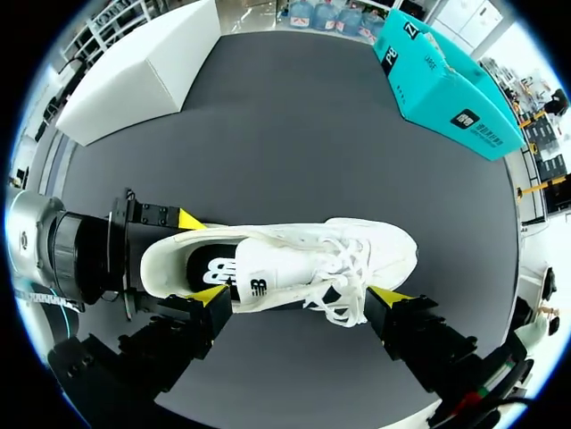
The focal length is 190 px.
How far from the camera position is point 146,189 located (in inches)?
8.59

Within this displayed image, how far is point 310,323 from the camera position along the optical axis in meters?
0.219

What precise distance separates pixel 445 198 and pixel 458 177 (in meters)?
0.082

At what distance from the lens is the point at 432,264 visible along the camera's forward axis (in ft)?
0.813

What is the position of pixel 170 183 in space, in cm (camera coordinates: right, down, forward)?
(-18.7, -5.3, 22.4)

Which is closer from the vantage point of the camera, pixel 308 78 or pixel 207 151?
pixel 207 151

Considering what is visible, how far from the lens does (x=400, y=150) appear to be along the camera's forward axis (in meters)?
0.269

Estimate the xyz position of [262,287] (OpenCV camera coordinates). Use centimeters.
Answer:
(-2.8, 5.3, 13.8)

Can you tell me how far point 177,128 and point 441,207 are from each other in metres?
0.475

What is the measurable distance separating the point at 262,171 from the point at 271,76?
19.8 cm

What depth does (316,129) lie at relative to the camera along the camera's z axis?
0.842ft

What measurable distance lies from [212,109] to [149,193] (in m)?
0.168

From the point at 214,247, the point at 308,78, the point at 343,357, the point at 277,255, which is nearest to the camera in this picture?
the point at 277,255

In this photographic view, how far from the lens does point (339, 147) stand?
0.840 ft

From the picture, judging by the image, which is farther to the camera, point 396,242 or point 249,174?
point 249,174

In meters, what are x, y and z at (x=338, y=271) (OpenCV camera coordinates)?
(0.035, 0.045, 0.157)

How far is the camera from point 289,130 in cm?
25.2

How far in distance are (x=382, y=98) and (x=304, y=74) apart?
15.6 centimetres

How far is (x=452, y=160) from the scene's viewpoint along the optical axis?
0.286 m

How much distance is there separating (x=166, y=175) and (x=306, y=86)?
273mm

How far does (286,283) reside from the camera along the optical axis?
14.3 centimetres

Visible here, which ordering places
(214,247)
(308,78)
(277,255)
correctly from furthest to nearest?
(308,78), (214,247), (277,255)
